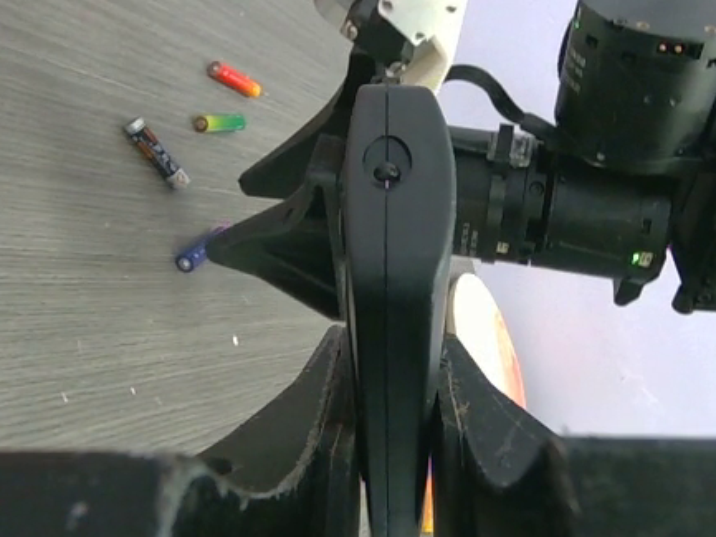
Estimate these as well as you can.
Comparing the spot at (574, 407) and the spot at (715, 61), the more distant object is the spot at (574, 407).
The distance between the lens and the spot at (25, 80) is 295 millimetres.
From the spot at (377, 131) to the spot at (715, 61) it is 172 millimetres.
